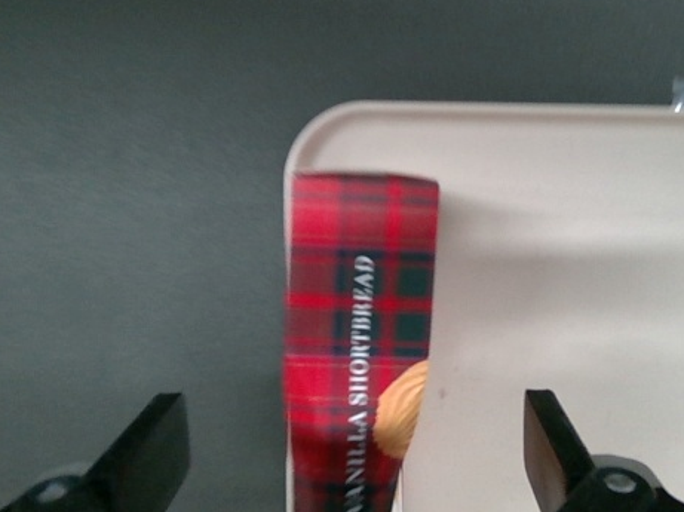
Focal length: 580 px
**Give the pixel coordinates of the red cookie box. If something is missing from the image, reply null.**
(x=361, y=337)

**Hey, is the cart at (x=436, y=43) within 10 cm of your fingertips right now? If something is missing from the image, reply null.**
null

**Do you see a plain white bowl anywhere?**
Nope.

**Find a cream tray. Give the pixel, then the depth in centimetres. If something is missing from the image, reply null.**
(x=628, y=291), 27.0 cm

